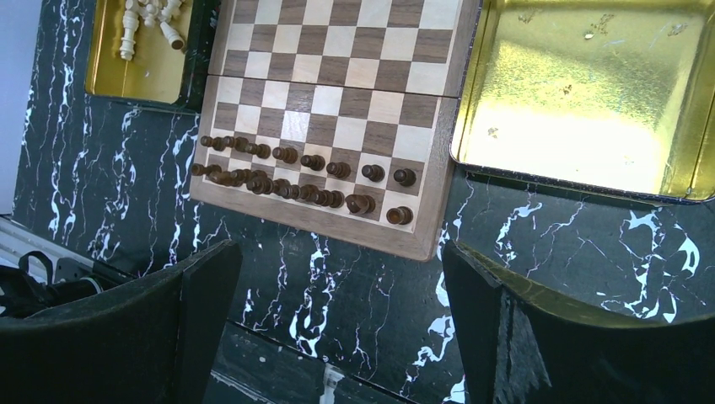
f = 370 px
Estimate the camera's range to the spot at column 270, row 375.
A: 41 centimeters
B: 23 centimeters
A
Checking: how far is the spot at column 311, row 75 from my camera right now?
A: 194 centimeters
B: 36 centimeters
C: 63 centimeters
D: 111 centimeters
B
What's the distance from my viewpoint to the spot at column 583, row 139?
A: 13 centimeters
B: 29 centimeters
B
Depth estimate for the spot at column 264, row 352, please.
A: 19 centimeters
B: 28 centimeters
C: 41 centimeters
C
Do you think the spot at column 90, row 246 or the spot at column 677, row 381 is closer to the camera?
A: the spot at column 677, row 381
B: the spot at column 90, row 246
A
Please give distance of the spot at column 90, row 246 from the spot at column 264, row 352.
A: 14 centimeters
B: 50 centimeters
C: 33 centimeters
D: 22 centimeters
C
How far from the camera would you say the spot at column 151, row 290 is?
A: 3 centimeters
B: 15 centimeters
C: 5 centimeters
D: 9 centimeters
D
